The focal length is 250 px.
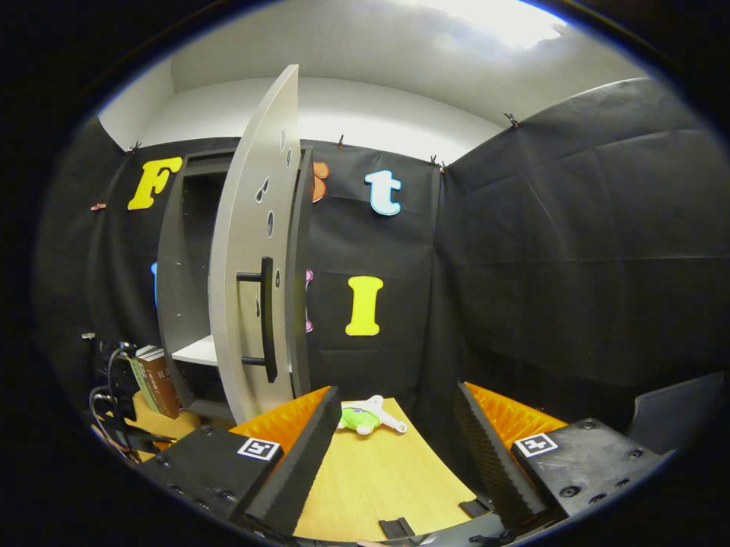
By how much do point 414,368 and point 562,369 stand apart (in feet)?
2.323

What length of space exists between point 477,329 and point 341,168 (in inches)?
38.55

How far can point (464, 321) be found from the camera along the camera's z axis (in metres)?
0.890

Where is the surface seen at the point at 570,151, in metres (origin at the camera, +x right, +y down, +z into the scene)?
(0.601, -0.435, 0.448)

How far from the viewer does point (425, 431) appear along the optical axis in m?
0.974

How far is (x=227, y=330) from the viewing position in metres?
0.177

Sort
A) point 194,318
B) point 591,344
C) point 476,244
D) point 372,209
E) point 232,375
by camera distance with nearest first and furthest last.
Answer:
point 232,375 → point 591,344 → point 194,318 → point 476,244 → point 372,209

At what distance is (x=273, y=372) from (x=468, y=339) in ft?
2.722

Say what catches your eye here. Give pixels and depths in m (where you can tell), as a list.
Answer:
- cabinet door (252, 258): 0.258 m
- table (378, 479)

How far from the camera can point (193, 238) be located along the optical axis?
566 mm

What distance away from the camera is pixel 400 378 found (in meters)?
1.040

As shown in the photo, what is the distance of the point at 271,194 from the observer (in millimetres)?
314

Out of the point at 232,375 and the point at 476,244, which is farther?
the point at 476,244

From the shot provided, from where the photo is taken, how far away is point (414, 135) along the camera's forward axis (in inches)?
47.23

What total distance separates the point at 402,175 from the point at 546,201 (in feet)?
2.383

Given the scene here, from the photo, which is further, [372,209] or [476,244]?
[372,209]

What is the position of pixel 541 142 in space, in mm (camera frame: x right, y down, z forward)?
(575, -518, 548)

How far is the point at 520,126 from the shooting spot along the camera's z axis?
62.2 cm
